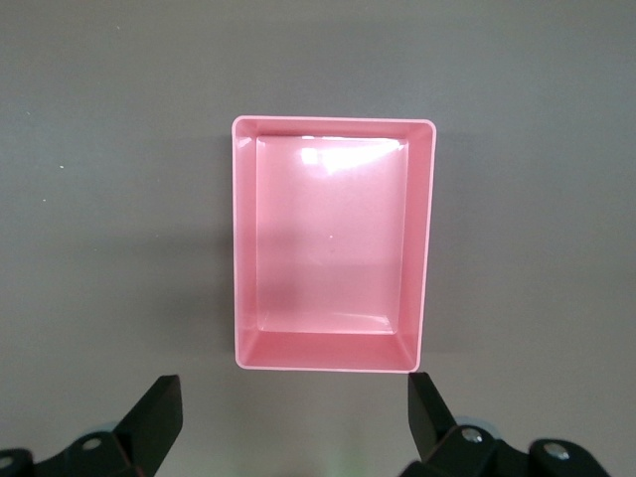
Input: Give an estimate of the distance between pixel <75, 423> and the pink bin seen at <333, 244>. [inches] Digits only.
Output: 21
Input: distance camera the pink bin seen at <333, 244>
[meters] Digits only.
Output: 0.57
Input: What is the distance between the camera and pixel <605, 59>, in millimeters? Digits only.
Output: 520
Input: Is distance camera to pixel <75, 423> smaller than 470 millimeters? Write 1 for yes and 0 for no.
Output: 0
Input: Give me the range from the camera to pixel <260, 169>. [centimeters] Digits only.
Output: 56
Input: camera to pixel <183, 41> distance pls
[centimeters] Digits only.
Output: 53
